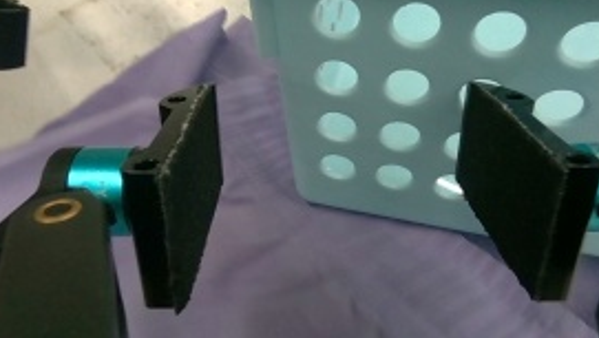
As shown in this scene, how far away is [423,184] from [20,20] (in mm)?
114

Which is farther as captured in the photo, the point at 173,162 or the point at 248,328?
the point at 248,328

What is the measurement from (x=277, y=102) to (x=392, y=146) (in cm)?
9.3

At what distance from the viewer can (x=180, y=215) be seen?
79 millimetres

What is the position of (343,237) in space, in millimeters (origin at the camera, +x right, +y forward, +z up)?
(14, 157, -22)

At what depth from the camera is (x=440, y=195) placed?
4.85 inches

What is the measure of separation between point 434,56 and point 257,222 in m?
0.090

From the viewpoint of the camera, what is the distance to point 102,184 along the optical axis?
0.256ft

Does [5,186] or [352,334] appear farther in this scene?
[5,186]

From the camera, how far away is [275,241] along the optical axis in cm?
15.9

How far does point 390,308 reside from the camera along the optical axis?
144 millimetres

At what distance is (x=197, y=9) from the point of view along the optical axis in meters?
0.243

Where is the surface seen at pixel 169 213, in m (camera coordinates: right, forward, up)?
(-0.020, 0.074, -0.007)

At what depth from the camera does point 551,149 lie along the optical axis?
0.229ft

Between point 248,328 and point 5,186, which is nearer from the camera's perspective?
point 248,328

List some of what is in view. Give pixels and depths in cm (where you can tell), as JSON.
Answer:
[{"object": "basket wall", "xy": [518, 47]}, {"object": "cloth", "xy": [332, 321], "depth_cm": 14.3}]

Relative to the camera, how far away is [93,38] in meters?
0.237

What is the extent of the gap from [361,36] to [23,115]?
177 millimetres
